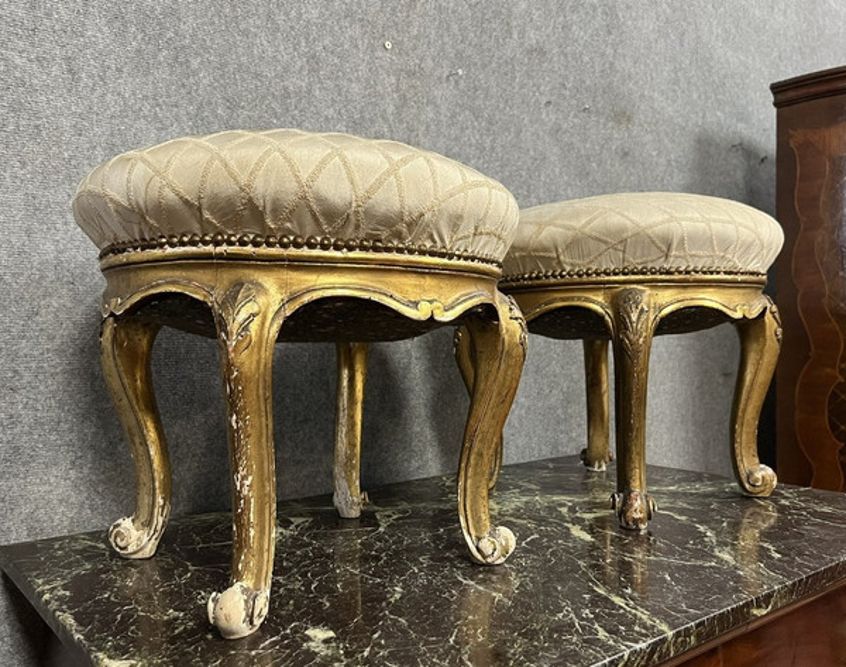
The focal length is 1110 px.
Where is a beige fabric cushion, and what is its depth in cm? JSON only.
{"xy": [298, 193], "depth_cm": 106.0}
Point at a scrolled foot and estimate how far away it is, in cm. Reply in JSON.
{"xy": [237, 609], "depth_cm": 105.6}
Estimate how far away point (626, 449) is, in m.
1.452
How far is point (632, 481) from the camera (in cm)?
144.4
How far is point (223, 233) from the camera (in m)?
1.077
